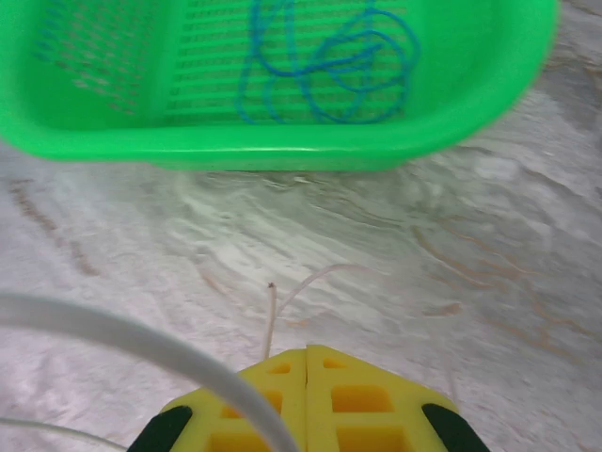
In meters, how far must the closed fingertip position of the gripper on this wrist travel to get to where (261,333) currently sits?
0.129

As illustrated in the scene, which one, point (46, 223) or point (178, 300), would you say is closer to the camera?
point (178, 300)

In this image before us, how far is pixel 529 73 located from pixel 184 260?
0.206 m

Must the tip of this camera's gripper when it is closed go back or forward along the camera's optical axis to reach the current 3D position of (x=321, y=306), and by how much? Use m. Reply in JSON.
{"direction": "forward", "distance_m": 0.121}

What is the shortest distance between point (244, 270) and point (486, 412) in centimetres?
15.3

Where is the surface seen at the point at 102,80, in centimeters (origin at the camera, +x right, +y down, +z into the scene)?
(-12.9, -9.4, 23.5)

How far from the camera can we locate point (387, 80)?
24.2 centimetres

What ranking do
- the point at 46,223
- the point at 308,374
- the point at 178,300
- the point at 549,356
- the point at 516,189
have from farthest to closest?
the point at 46,223
the point at 178,300
the point at 516,189
the point at 549,356
the point at 308,374

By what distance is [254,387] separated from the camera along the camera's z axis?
71 millimetres

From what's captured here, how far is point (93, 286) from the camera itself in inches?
9.69

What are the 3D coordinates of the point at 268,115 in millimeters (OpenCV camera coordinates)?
(-23, -76, 253)

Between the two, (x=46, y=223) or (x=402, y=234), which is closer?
(x=402, y=234)

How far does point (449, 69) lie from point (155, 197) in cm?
20.3

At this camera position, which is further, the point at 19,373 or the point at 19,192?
the point at 19,192

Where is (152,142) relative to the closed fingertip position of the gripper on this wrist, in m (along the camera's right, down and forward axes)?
(-0.063, -0.070, 0.057)

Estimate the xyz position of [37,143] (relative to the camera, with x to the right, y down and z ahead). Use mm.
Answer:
(-119, -37, 163)

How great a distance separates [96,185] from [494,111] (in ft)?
0.857

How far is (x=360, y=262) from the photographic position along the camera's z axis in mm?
218

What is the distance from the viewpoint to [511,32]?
13.6 cm

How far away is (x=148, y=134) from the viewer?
153 millimetres

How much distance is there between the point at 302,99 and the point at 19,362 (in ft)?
0.846

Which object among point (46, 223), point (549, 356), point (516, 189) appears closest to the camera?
point (549, 356)

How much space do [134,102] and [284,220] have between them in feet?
0.457

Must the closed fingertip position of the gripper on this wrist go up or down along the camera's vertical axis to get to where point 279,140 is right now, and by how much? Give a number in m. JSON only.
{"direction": "up", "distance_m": 0.068}

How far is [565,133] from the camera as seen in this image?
0.708ft

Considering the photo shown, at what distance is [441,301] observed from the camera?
0.203 meters

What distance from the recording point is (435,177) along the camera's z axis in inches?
8.79
